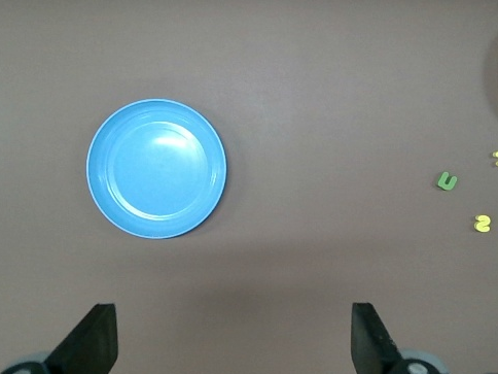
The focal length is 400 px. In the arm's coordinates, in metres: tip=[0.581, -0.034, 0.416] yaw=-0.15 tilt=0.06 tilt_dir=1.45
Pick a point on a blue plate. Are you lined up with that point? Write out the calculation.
Blue plate: at (157, 167)
Where the gripper would land: (254, 196)
Error right in the image ~ -0.140 m
Error up in the image ~ 0.047 m
Image right, in the arm's axes = (cos(yaw), sin(yaw)) = (cos(-0.15), sin(-0.15)) = (0.989, -0.149)
Image up, in the arm's axes = (-sin(yaw), cos(yaw)) = (0.149, 0.989)
Move = error right * image right + error up * image up = -0.140 * (0.989, -0.149) + 0.047 * (0.149, 0.989) = (-0.131, 0.067) m
Target = tip + move = (0.581, -0.034) + (-0.131, 0.067) = (0.450, 0.033) m
Distance to move = sqrt((-0.131)**2 + 0.067**2) = 0.147 m
Lined up (within 0.02 m)? 0.147 >= 0.02, so no
